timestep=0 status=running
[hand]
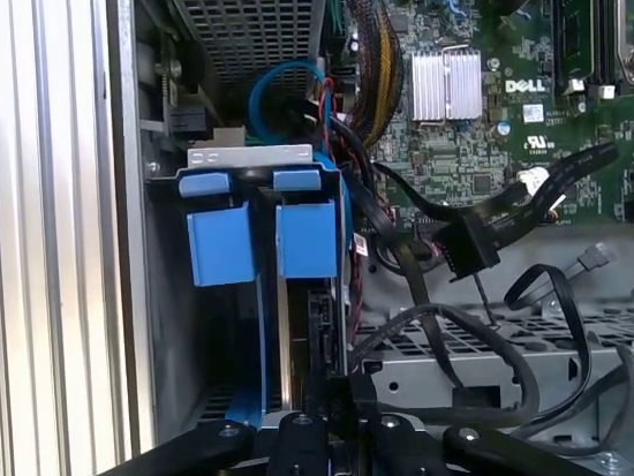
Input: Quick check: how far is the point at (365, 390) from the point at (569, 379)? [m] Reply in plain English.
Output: The straight-line distance between the point at (365, 390) and the point at (569, 379) is 0.135 meters.
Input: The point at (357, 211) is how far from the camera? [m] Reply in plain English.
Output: Seen from the camera, the point at (357, 211) lies at a depth of 0.210 meters.
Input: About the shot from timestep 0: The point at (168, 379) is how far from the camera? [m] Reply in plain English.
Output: The picture puts the point at (168, 379) at a depth of 0.183 meters.
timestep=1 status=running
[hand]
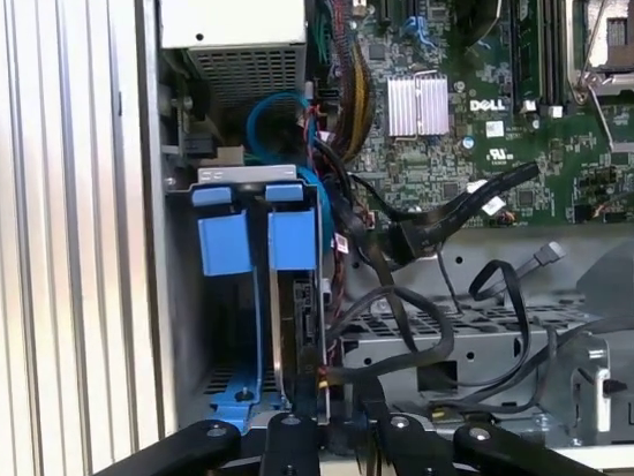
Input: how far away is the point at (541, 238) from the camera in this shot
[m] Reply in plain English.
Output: Measured from the camera, the point at (541, 238) is 0.361 meters away.
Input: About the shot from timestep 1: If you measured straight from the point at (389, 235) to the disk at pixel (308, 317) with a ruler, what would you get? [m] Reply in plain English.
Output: The estimated distance from the disk at pixel (308, 317) to the point at (389, 235) is 0.149 meters.
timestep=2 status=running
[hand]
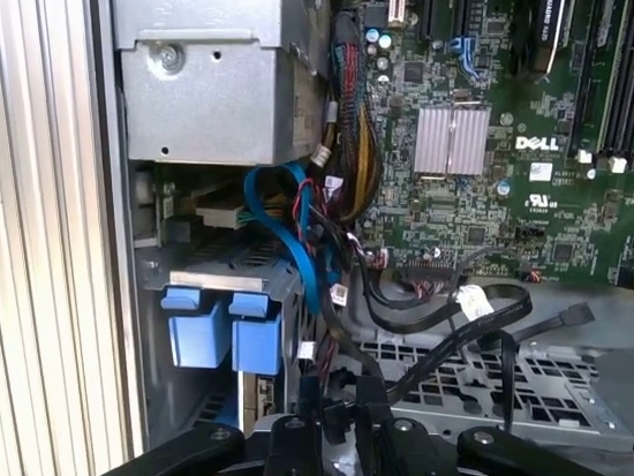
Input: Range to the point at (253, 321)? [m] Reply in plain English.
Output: The range from the camera to the point at (253, 321) is 0.206 meters.
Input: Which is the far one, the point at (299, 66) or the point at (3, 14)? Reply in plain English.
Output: Of the point at (299, 66) and the point at (3, 14), the camera is farther from the point at (3, 14).
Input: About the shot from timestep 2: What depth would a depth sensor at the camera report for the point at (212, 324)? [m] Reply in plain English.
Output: Relative to the camera, the point at (212, 324) sits at a depth of 0.210 meters.
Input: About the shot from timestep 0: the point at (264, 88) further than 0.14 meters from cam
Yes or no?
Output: yes
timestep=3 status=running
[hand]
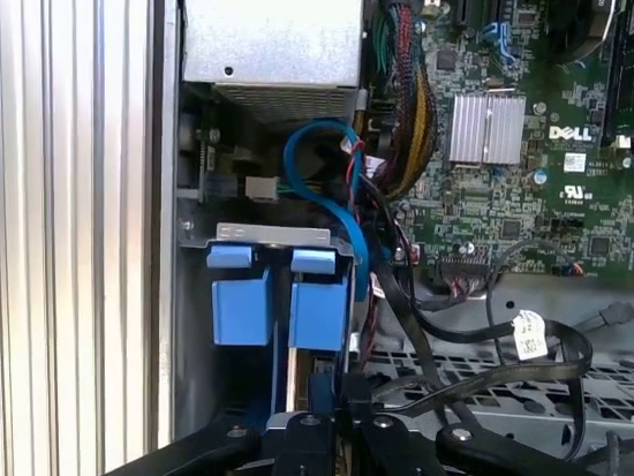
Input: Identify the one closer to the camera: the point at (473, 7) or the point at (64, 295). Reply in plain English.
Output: Measured from the camera, the closer of the point at (473, 7) and the point at (64, 295) is the point at (473, 7).
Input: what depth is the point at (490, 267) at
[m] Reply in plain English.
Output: Looking through the camera, the point at (490, 267) is about 0.306 meters away.
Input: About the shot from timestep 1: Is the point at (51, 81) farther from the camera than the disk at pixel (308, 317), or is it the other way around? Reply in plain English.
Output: Measured from the camera, the farther of the point at (51, 81) and the disk at pixel (308, 317) is the point at (51, 81).
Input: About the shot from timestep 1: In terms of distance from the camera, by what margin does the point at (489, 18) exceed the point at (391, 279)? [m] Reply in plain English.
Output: The extra depth of the point at (489, 18) over the point at (391, 279) is 0.037 meters.
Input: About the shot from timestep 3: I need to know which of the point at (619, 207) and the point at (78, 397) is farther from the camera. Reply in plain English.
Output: Between the point at (619, 207) and the point at (78, 397), the more distant from the lens is the point at (78, 397).
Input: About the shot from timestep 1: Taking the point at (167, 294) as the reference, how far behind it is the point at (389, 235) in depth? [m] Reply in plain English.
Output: How much farther the point at (389, 235) is than the point at (167, 294) from the camera: 0.149 meters.
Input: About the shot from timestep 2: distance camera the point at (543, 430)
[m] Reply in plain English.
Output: The scene depth at the point at (543, 430) is 0.257 meters.
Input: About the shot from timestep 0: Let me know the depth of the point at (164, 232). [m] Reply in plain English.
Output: The point at (164, 232) has a depth from the camera of 0.175 meters.
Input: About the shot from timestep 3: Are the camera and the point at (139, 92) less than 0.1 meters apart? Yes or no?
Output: no
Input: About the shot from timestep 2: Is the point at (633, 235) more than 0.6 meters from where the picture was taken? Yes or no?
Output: no
